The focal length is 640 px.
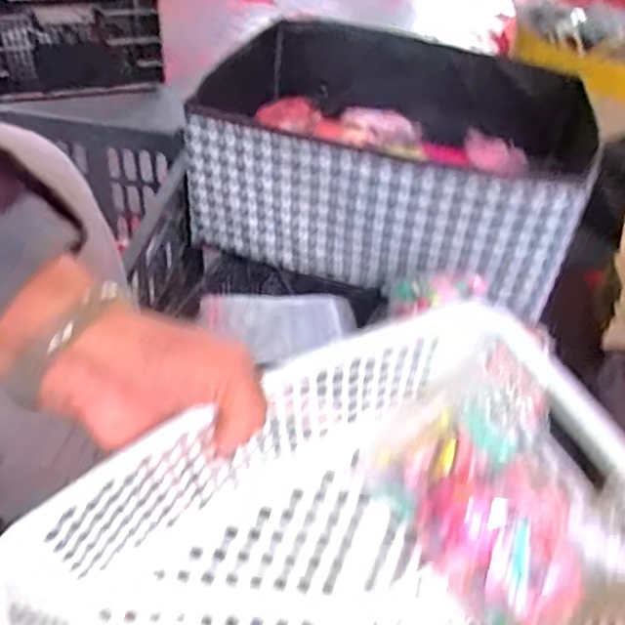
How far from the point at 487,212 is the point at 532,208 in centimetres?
4.1

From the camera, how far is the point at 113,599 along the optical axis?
0.350 metres

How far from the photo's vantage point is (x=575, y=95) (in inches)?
27.31

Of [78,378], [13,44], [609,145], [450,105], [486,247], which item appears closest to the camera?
[78,378]

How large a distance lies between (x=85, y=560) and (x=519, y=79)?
714 millimetres

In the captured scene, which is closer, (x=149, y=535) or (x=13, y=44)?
(x=149, y=535)

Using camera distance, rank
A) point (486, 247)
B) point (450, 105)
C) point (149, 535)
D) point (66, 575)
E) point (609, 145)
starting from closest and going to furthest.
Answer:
point (66, 575), point (149, 535), point (486, 247), point (450, 105), point (609, 145)

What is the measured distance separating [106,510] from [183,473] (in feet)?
0.141

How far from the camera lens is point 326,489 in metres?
0.397

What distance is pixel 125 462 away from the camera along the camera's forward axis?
0.301m

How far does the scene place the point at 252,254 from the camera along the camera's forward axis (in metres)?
0.747

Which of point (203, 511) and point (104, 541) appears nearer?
point (104, 541)

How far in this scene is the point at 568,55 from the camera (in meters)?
1.085

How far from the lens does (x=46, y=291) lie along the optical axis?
0.293 meters

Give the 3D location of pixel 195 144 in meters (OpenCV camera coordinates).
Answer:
(-0.121, -0.174, 0.666)

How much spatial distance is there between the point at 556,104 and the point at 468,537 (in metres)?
0.558

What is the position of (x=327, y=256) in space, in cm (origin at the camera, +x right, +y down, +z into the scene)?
(1.7, -6.1, 70.5)

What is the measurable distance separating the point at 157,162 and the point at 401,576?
2.045 feet

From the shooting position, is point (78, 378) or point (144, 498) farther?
point (144, 498)

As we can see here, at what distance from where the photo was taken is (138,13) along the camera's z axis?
148.1 centimetres

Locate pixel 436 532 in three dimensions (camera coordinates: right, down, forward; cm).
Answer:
(6.7, 12.0, 35.1)

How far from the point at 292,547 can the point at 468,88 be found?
66.9 cm

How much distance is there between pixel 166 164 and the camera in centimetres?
82.5
